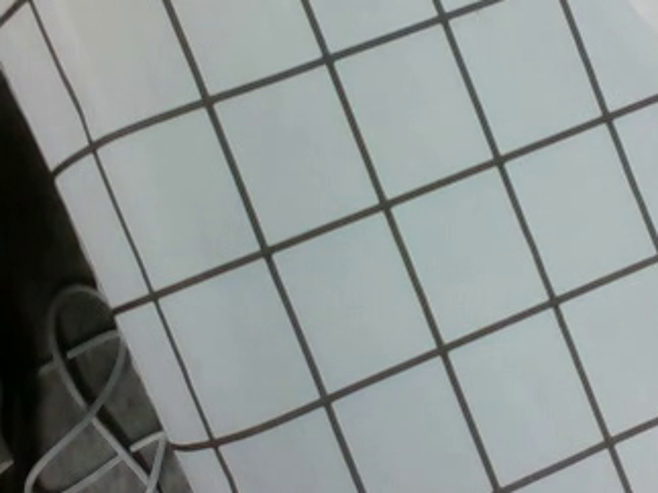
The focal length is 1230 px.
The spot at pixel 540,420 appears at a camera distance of 39cm.
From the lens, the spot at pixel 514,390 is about 39cm away.
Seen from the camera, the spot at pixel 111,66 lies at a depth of 38cm.
